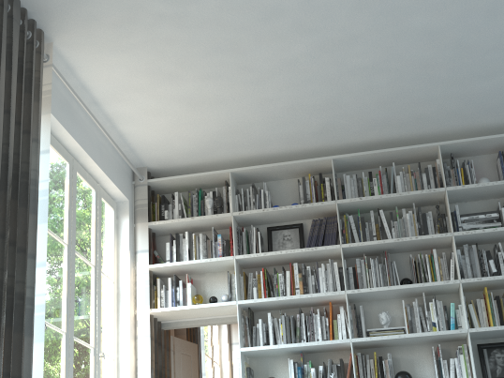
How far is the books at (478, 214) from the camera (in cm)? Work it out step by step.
Edges: (459, 215), (499, 215)
Real span ≈ 31.1 cm
Span in pixels = 499 - 459 = 40 px
Focal length ≈ 830 px
Distance from the camera = focal length * real span / span in pixels = 830 * 31.1 / 40 = 645.3 cm
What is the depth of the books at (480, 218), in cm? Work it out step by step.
Edges: (460, 220), (499, 216)
Real span ≈ 30.9 cm
Span in pixels = sqrt((499 - 460)^2 + (220 - 216)^2) = 39 px
Distance from the camera = focal length * real span / span in pixels = 830 * 30.9 / 39 = 657.6 cm
